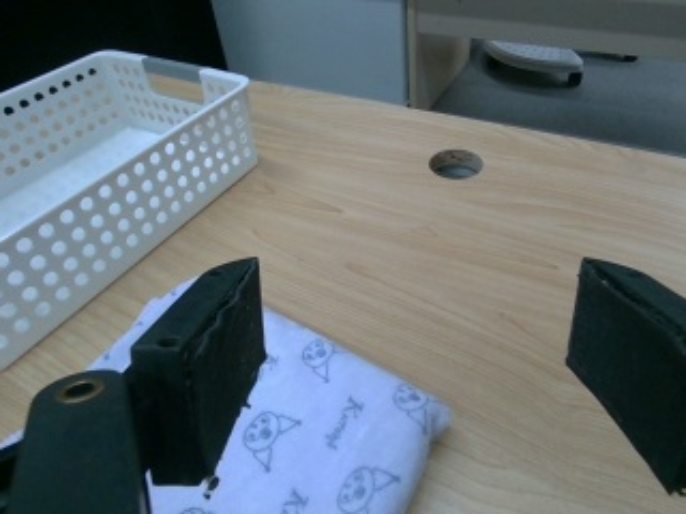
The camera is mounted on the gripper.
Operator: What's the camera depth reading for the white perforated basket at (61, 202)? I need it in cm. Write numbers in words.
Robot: thirty-one centimetres
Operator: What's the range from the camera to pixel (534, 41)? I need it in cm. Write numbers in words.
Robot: one hundred twenty-eight centimetres
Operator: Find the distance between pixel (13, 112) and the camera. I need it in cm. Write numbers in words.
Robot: forty-five centimetres
